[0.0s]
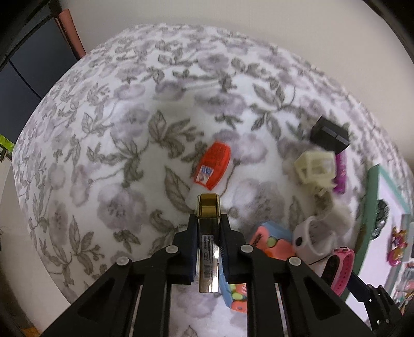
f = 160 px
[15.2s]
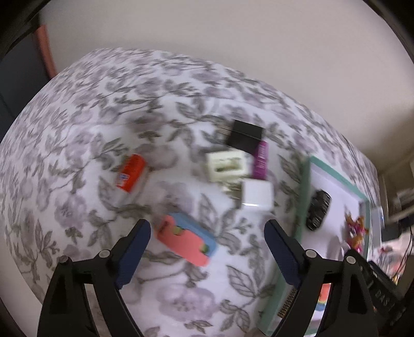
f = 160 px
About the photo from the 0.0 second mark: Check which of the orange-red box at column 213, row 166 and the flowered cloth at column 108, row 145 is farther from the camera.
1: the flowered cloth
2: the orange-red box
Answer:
1
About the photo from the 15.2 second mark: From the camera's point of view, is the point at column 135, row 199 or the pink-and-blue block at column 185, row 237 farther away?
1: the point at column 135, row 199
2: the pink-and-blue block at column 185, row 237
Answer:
1
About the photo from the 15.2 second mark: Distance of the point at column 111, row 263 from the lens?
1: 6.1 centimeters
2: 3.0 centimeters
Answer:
1
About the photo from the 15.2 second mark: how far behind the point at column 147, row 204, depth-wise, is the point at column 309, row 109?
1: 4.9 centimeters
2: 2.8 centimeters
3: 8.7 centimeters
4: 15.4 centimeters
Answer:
4
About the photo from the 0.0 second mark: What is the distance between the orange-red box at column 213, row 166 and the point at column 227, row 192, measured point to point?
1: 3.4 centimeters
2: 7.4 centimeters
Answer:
1
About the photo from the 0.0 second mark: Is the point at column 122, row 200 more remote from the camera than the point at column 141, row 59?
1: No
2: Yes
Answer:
1
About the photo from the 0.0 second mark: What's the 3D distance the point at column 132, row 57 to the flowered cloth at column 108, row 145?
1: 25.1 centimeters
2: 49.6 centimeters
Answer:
1
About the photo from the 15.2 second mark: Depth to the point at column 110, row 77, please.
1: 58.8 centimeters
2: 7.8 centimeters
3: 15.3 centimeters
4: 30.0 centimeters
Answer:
4
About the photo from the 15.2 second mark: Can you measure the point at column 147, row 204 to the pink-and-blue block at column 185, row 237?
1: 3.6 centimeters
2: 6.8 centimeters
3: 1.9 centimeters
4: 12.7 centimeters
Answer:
2
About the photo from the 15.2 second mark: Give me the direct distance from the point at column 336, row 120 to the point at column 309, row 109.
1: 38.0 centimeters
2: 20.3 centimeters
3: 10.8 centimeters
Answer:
3
